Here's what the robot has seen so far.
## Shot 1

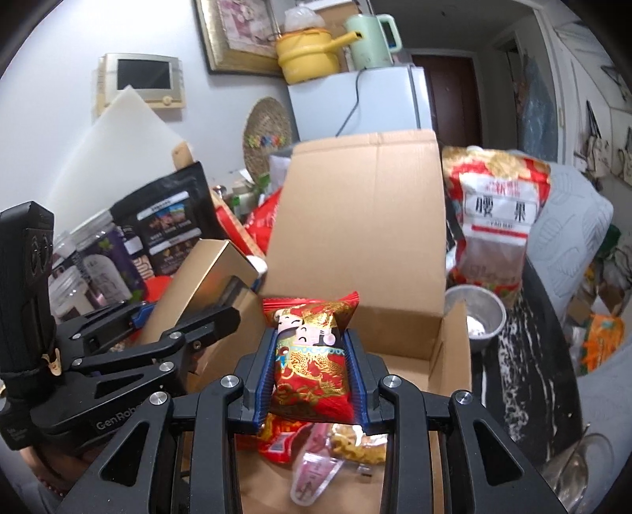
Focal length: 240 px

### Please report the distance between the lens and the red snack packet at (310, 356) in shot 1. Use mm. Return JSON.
{"estimate_mm": 94}

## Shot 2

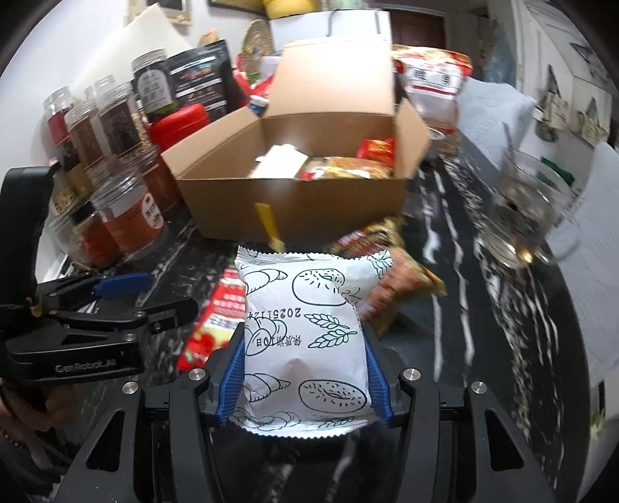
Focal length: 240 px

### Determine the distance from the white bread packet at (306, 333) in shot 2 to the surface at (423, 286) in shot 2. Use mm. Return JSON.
{"estimate_mm": 100}

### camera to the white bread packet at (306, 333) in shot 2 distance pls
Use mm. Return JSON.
{"estimate_mm": 88}

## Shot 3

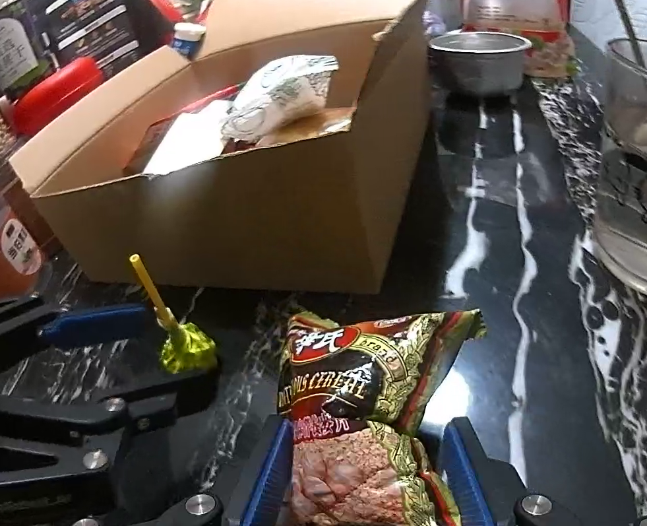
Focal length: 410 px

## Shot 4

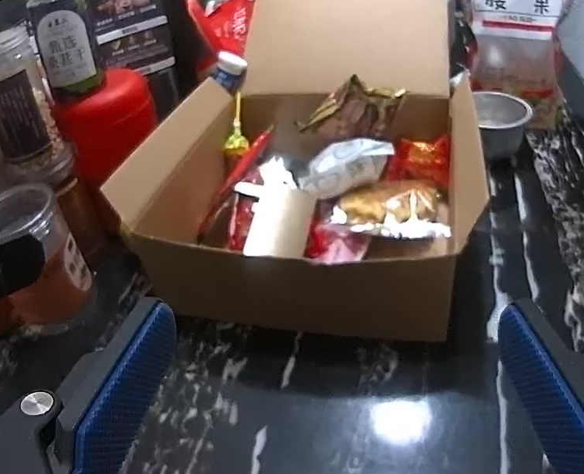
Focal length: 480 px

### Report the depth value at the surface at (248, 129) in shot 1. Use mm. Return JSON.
{"estimate_mm": 444}

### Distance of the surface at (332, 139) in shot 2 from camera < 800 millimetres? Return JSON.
{"estimate": true}

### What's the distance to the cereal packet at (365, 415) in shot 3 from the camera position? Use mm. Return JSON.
{"estimate_mm": 116}

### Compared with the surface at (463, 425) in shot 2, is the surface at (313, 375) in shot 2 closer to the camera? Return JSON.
{"estimate": false}

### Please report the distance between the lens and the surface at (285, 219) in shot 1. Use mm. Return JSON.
{"estimate_mm": 329}

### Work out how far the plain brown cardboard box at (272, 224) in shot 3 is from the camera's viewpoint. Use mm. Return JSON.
{"estimate_mm": 177}

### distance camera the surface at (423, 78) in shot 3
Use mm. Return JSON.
{"estimate_mm": 286}

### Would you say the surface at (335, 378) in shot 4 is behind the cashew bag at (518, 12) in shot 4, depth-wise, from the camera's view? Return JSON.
{"estimate": false}

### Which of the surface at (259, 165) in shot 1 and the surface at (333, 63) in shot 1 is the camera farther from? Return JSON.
{"estimate": "surface at (333, 63) in shot 1"}

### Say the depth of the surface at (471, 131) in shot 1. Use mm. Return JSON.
{"estimate_mm": 2423}

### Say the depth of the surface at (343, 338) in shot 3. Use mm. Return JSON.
{"estimate_mm": 131}

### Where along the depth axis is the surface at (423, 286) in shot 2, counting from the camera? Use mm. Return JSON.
{"estimate_mm": 147}

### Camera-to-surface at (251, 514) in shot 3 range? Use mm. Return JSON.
{"estimate_mm": 71}

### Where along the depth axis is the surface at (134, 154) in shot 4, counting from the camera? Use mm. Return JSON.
{"estimate_mm": 374}

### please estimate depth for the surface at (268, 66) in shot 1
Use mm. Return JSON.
{"estimate_mm": 653}

